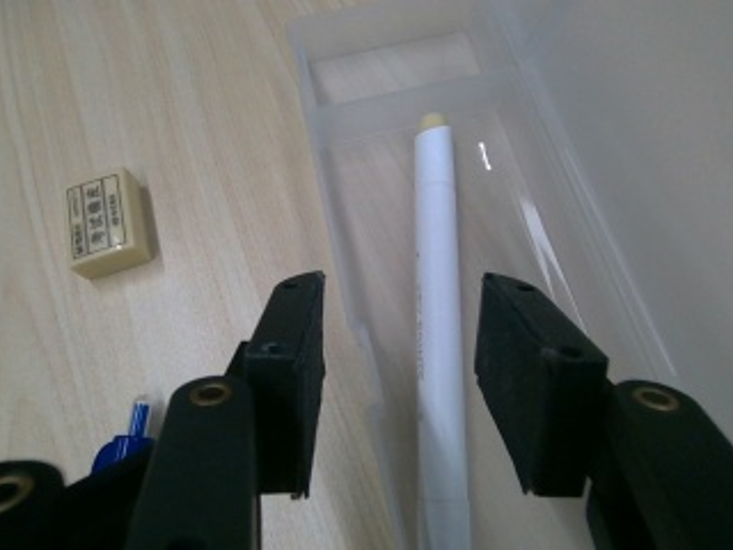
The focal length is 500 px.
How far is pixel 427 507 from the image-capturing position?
124 millimetres

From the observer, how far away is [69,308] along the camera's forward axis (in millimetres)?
161

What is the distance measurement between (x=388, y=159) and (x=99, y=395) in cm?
12.1

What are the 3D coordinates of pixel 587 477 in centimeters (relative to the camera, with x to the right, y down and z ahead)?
(3.3, 3.0, 7.5)

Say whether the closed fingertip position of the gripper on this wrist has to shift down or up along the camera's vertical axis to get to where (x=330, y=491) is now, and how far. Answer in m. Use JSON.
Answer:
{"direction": "down", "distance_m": 0.053}

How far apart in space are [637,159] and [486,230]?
4.8cm

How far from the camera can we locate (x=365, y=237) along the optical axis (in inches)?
6.52

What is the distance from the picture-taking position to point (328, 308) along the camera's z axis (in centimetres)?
15.7

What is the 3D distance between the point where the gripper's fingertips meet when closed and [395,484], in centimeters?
5.7

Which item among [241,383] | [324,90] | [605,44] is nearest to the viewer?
[241,383]

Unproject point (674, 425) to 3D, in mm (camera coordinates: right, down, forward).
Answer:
(38, 19, 62)

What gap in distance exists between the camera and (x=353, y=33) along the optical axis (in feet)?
0.65

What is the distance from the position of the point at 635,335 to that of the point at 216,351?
4.97 inches

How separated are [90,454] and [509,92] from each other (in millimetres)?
185

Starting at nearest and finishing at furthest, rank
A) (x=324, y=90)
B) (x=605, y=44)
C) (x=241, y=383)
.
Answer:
1. (x=241, y=383)
2. (x=605, y=44)
3. (x=324, y=90)

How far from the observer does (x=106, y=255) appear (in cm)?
15.4

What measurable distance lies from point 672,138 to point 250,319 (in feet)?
0.41

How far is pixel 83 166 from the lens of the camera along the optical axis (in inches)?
7.15

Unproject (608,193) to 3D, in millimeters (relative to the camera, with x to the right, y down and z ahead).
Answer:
(72, -24, 150)

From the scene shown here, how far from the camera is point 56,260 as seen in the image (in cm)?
16.7

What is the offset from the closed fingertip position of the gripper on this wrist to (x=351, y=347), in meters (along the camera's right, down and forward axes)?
(-0.010, 0.016, 0.040)

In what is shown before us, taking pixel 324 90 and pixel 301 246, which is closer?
pixel 301 246

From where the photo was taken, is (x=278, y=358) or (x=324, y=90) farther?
(x=324, y=90)

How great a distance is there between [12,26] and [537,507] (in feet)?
0.90

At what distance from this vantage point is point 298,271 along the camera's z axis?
162 mm

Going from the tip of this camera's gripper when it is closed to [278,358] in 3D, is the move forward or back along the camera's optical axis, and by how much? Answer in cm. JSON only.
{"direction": "back", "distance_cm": 4.2}

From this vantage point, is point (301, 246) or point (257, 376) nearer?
point (257, 376)
